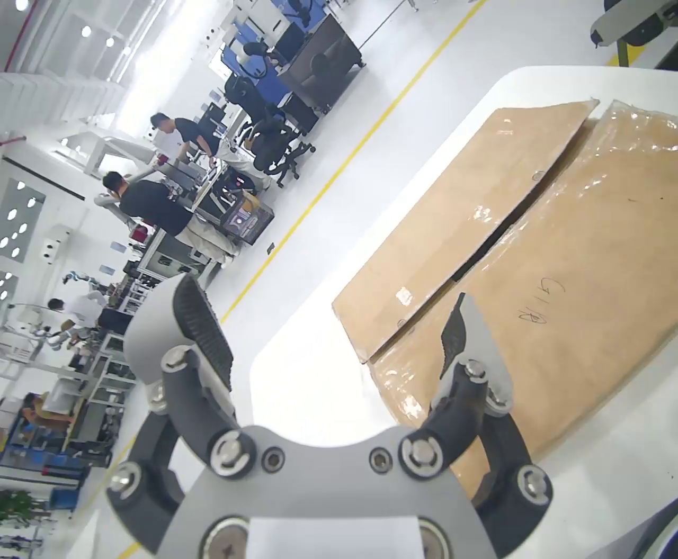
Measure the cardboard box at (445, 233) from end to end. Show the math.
Physical size: about 32.1 cm
Endpoints: (352, 344), (554, 105)
Size in the image = sqrt((554 - 352)^2 + (344 - 105)^2) = 313 px
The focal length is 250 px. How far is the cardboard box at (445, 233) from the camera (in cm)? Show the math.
Depth = focal length * physical size / size in the image = 250 * 32.1 / 313 = 25.6 cm
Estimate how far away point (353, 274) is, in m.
0.591
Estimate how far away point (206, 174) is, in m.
3.282
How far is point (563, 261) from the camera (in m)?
0.179
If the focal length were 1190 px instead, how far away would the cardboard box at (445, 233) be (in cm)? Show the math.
Depth = focal length * physical size / size in the image = 1190 * 32.1 / 313 = 122.0 cm
